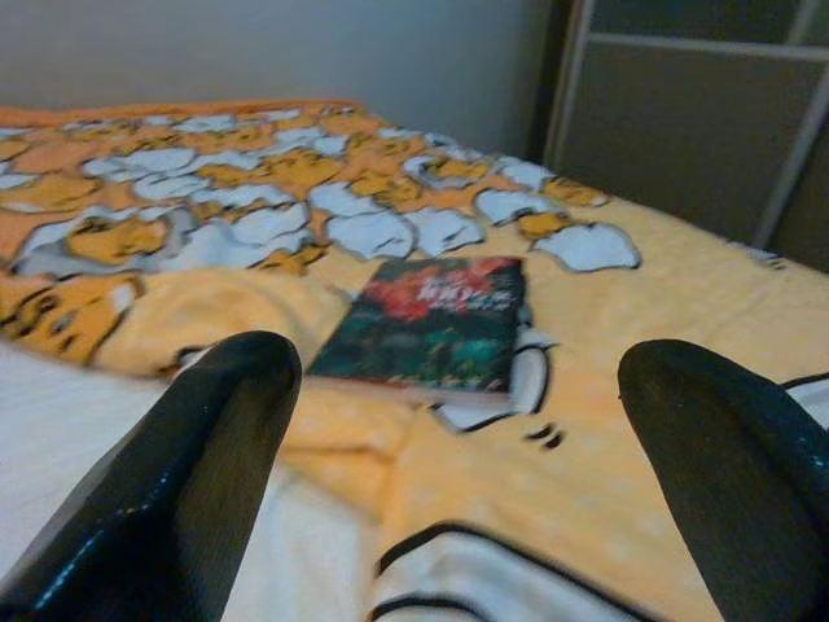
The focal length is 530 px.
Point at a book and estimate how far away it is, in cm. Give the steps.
Position in the image: (434, 322)
Edge pixels: (347, 312), (520, 326)
Apparent size = √((520 - 347)² + (326 - 312)²) = 174 px
True size ≈ 14.0 cm
Distance from the camera = focal length · true size / apparent size = 530 · 14.0 / 174 = 42.6 cm
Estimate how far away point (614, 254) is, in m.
0.581
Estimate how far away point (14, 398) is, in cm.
35.6
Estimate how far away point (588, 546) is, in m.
0.240
